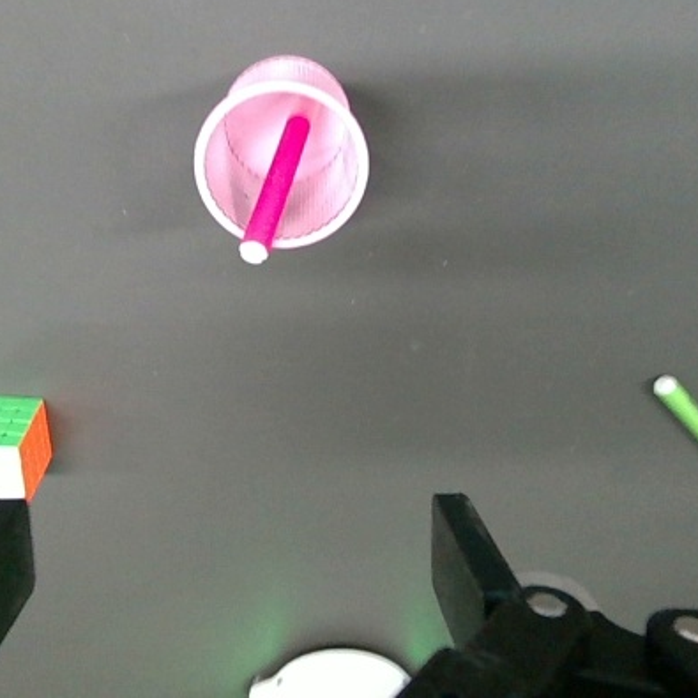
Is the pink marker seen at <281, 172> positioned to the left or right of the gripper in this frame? right
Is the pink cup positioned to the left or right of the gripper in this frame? right
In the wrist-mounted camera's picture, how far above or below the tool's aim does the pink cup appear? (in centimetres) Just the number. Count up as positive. 8.6
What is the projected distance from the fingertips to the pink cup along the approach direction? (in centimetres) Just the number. 25.1
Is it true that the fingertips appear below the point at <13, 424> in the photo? yes
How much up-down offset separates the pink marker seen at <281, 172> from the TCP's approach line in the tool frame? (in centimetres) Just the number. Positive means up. 10.3
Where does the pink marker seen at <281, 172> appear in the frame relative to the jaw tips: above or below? above
